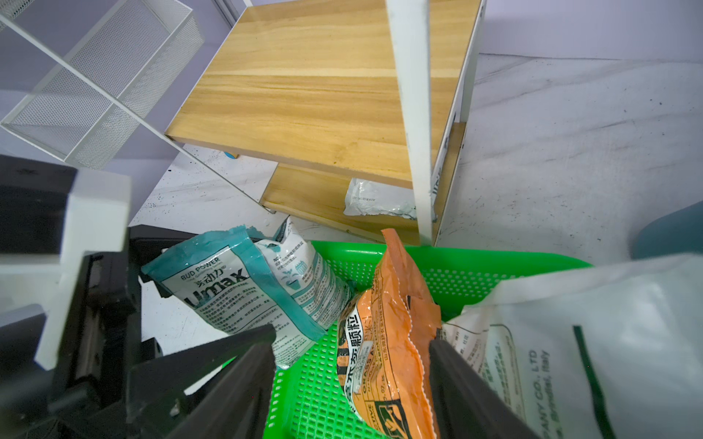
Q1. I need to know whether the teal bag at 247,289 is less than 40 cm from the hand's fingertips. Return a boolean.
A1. True

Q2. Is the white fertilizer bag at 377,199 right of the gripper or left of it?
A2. Right.

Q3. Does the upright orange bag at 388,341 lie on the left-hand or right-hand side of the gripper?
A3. Right.

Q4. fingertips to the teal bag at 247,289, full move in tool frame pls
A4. 9.0 cm to the left; 6.5 cm down; 10.5 cm forward.

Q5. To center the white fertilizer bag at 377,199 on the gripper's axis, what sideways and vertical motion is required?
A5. 3.7 cm to the right; 4.0 cm down.

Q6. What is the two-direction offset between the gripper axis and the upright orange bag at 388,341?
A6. 2.9 cm to the right; 7.0 cm down.

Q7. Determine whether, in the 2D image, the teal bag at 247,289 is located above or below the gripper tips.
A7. Above.

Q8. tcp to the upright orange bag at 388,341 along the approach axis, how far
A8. 6.0 cm.

